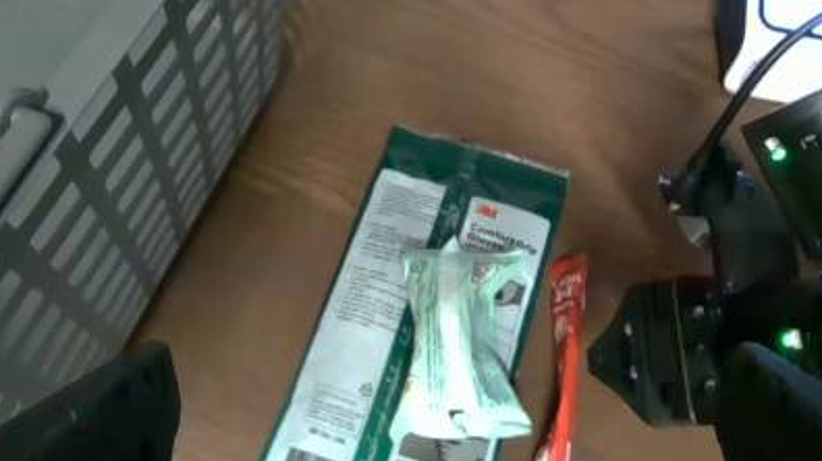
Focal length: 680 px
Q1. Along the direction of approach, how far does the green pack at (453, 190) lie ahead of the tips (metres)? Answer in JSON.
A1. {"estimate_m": 0.361}

